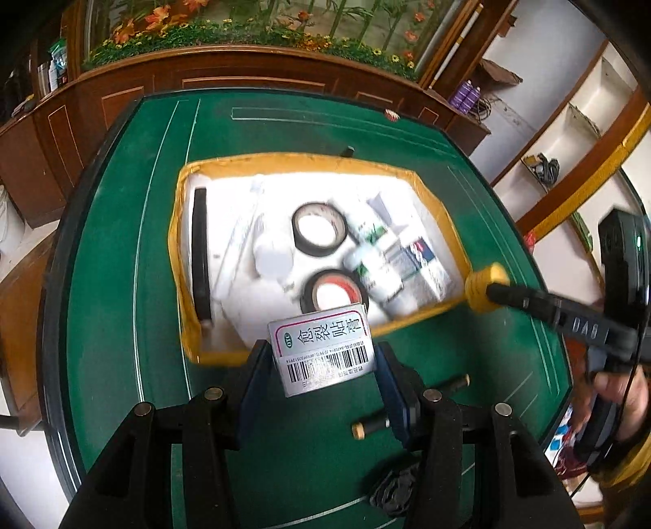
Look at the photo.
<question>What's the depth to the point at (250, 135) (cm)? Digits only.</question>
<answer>32.0</answer>
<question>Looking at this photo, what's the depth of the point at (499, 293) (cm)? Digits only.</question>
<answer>16.2</answer>
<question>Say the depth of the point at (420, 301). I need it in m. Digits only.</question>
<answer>0.238</answer>
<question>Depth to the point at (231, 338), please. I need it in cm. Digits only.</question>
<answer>18.0</answer>
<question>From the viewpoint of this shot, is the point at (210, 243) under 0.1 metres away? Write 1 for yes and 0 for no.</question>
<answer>0</answer>
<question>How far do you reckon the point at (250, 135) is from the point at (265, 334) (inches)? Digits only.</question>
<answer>11.9</answer>
